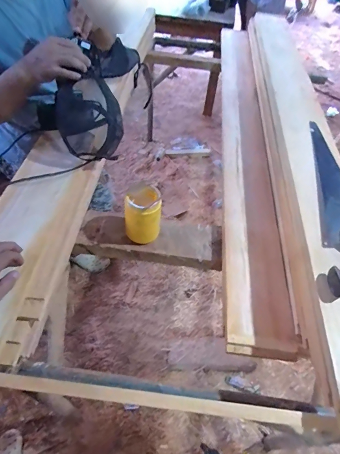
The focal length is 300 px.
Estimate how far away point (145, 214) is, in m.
0.75
